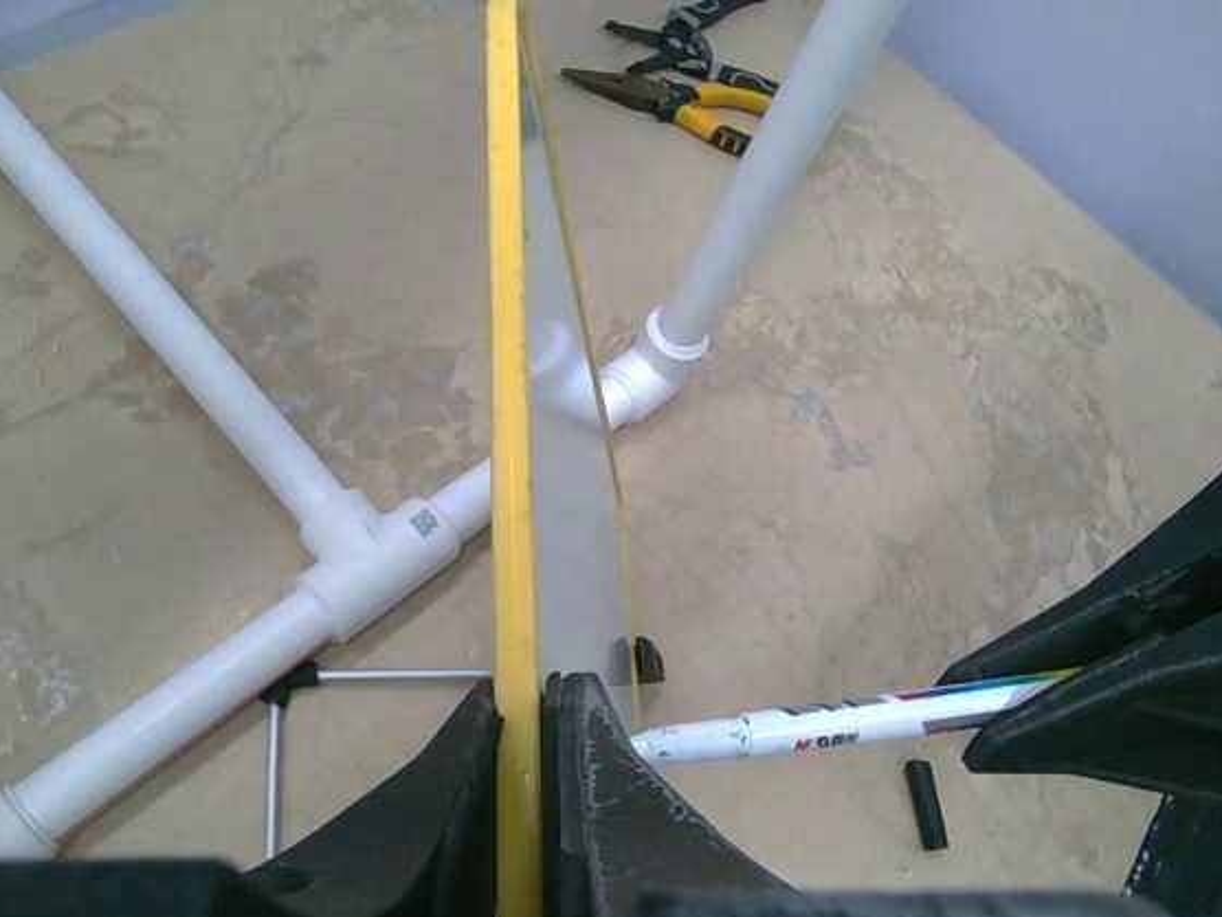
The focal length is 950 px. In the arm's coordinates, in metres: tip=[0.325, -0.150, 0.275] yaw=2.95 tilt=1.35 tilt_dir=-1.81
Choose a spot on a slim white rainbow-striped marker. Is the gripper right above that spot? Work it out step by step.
Slim white rainbow-striped marker: pixel (924, 713)
Spot straight below the gripper: (541, 691)
Offset right in the image ≈ 0.095 m
Offset up in the image ≈ 0.016 m (as if seen from straight overhead; perspective puts the point's pixel below the landing spot)
Image right, in the arm's axes = (cos(yaw), sin(yaw)) = (cos(2.95), sin(2.95)) = (-0.982, 0.190)
Image up, in the arm's axes = (-sin(yaw), cos(yaw)) = (-0.190, -0.982)
Move = offset right × image right + offset up × image up = 0.095 × (-0.982, 0.190) + 0.016 × (-0.190, -0.982) = (-0.096, 0.002) m
Target = tip + move = (0.325, -0.150) + (-0.096, 0.002) = (0.229, -0.148) m
Length of the move = √((-0.096)² + 0.002²) = 0.096 m
Lined up (within 0.02 m)? 0.096 ≥ 0.02, so no
